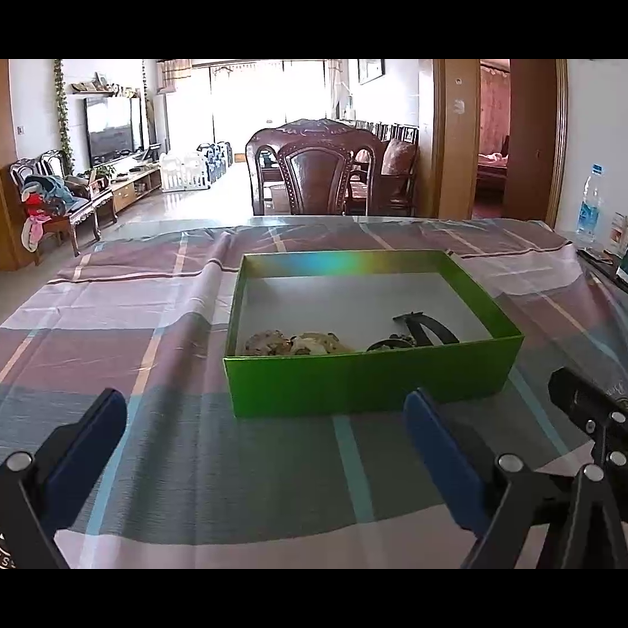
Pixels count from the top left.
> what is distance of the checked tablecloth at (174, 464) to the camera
0.25 meters
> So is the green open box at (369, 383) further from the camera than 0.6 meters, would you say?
no
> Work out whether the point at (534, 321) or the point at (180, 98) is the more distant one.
the point at (180, 98)
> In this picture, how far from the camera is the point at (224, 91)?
4.78 meters
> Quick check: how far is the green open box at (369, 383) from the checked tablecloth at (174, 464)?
0.17 meters
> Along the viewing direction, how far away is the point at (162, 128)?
4.81 meters
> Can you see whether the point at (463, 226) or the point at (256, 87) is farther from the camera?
the point at (256, 87)
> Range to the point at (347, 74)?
4.79 meters
